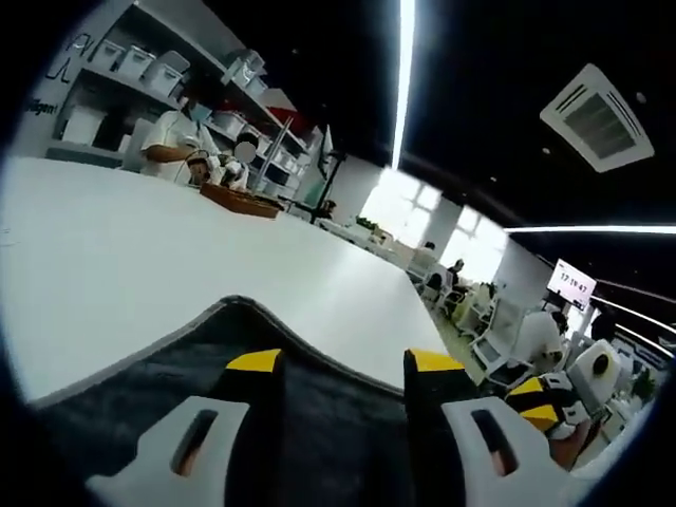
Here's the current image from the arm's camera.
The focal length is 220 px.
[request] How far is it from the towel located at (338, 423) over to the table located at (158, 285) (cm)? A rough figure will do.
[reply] Approximately 23 cm.
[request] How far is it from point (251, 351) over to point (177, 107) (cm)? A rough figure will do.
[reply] Approximately 216 cm.
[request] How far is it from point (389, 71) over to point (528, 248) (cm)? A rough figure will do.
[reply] Approximately 624 cm.
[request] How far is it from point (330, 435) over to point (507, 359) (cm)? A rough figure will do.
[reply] Approximately 156 cm.
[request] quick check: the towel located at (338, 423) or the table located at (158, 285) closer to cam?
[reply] The towel.
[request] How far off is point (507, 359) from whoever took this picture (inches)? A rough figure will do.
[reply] Approximately 42 in.
